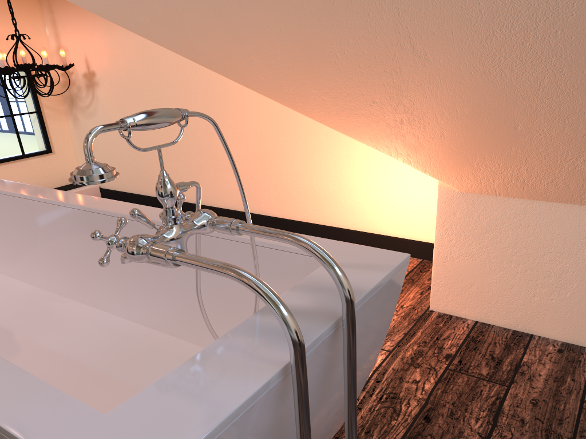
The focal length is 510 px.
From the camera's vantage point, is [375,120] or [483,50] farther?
[375,120]

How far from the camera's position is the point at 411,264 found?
2.68 m

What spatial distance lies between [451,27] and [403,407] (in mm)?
1154

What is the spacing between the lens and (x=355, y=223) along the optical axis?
2.91 m

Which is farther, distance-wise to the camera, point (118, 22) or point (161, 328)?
point (118, 22)

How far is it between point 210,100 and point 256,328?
257 cm

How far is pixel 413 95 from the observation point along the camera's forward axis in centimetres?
159

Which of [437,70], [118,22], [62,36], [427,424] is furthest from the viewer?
[62,36]

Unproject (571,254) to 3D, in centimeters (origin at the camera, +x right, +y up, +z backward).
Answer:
(99, -5, -180)

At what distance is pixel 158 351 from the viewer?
1.49 meters

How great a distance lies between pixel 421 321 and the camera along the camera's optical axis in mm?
2136

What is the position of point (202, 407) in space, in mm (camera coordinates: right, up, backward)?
(-123, -229, -690)

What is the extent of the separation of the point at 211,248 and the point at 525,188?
1119 millimetres

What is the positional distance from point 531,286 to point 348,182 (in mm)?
1199

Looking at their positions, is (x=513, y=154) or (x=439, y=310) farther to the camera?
(x=439, y=310)

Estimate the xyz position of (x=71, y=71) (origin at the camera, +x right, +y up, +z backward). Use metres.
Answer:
(-1.67, 1.28, -3.83)

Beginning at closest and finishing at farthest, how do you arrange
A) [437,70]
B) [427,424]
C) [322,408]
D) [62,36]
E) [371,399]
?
1. [322,408]
2. [437,70]
3. [427,424]
4. [371,399]
5. [62,36]

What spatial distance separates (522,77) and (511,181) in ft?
1.56

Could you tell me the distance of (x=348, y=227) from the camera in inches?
116

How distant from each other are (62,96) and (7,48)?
1.64 ft

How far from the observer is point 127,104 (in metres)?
3.62

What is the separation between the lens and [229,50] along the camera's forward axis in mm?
1768

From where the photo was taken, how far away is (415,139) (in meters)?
1.77
